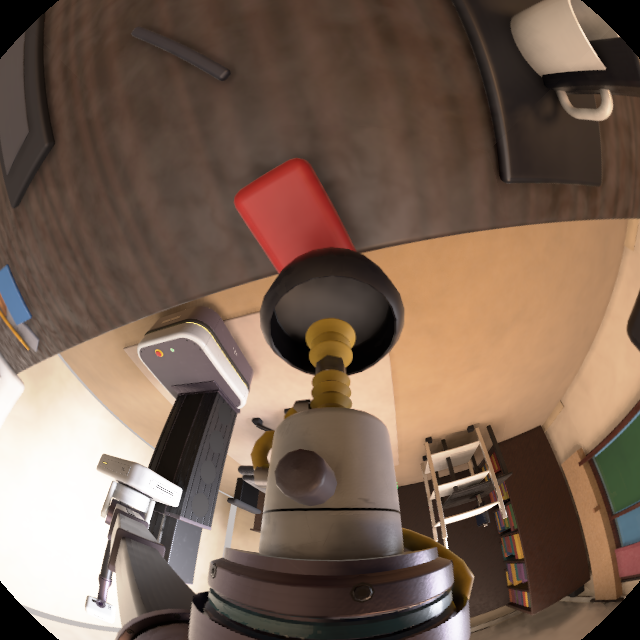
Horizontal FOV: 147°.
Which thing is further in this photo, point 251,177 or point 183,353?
point 183,353

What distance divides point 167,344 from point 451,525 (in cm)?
370.3

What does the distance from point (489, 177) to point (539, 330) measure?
5.570 ft

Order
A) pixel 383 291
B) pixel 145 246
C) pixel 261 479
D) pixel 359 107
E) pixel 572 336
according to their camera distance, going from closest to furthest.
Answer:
pixel 261 479 < pixel 383 291 < pixel 359 107 < pixel 145 246 < pixel 572 336

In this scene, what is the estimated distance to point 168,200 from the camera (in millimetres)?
182

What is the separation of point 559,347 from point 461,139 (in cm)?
214.9

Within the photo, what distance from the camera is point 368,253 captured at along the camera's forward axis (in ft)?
3.257

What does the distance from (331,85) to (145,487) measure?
1038mm

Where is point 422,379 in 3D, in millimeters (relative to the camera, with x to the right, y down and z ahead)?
(647, 376, 1451)

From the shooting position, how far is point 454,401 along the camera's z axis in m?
1.612

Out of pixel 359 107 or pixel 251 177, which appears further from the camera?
pixel 251 177

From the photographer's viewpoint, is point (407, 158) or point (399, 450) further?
point (399, 450)

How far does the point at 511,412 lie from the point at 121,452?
14.029ft

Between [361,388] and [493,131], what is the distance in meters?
1.459

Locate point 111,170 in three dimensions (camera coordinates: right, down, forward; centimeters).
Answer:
(-21.0, -15.1, 15.5)

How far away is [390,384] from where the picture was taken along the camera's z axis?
1.447 meters

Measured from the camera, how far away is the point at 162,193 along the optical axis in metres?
0.178

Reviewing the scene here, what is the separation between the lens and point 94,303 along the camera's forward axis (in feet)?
0.818

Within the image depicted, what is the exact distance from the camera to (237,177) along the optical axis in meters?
0.175

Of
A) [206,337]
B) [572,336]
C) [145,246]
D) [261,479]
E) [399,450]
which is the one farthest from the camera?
[399,450]

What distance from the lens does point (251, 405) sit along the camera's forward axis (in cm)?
161.1

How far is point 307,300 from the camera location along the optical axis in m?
0.140

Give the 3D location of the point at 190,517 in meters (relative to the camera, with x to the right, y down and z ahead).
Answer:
(-0.505, 0.771, 0.661)
